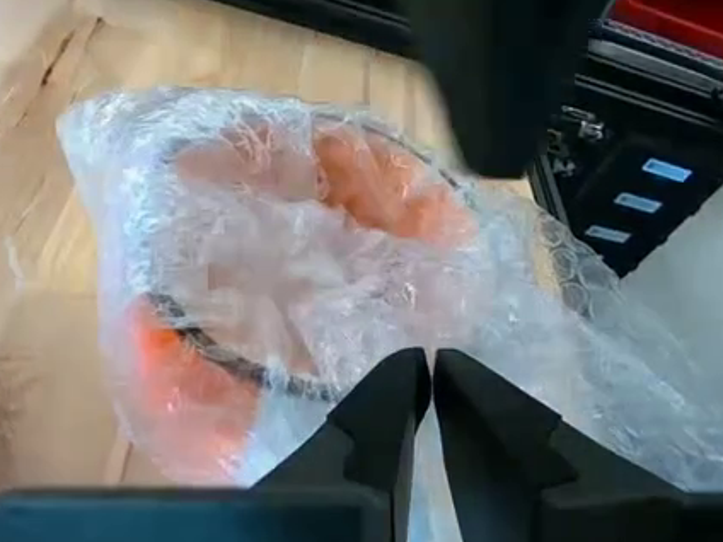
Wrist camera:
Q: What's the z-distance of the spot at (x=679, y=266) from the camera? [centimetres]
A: Approximately 165.4 centimetres
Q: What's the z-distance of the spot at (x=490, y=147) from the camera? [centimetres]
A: Approximately 10.9 centimetres
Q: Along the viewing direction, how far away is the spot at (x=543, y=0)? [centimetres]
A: Approximately 9.2 centimetres
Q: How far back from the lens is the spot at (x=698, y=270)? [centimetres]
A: Approximately 167.0 centimetres
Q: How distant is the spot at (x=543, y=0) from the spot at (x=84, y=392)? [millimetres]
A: Approximately 188 millimetres
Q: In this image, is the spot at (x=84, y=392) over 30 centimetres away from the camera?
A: No
